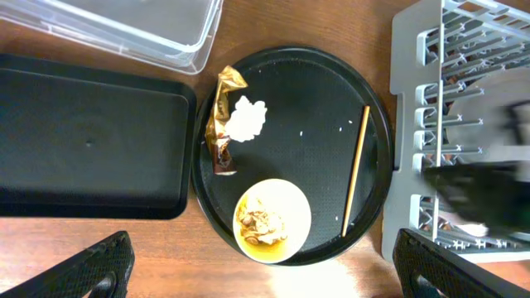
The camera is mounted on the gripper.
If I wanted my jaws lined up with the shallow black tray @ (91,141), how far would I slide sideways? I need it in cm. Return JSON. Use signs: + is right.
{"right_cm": -23.8}
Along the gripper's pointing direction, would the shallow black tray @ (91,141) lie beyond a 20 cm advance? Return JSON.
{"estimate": true}
